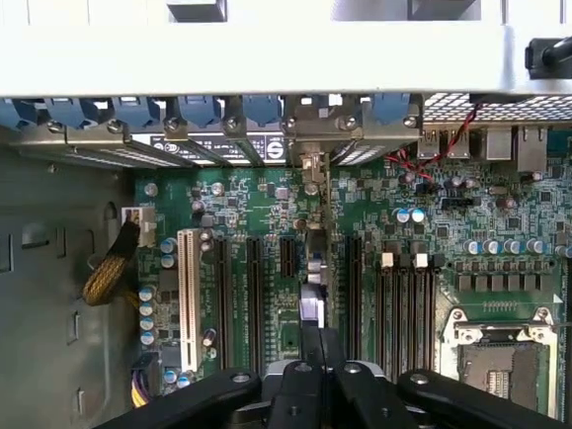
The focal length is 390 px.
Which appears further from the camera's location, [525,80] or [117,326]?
[117,326]

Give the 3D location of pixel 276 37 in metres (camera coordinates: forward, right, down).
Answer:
(0.091, -0.002, -0.041)

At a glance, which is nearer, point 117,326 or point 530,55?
point 530,55

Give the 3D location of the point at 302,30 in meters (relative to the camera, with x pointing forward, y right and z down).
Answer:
(0.091, 0.004, -0.043)

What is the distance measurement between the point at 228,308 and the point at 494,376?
0.18 m

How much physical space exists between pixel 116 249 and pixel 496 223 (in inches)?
8.76

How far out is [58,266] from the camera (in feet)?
0.58

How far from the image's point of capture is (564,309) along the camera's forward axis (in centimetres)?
24.6

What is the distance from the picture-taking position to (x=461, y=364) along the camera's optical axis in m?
0.24

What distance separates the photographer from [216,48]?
0.298 feet

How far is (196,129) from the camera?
0.443 ft

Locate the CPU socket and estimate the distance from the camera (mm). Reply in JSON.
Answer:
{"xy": [498, 359], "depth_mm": 244}

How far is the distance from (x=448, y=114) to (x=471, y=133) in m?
0.06

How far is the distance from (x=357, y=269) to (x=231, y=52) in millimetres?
174

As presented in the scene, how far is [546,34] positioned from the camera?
9.3 cm

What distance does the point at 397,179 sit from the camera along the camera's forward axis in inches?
9.57

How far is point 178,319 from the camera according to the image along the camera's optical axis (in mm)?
246

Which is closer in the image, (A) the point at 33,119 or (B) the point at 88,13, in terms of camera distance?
(A) the point at 33,119

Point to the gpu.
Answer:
[313,271]
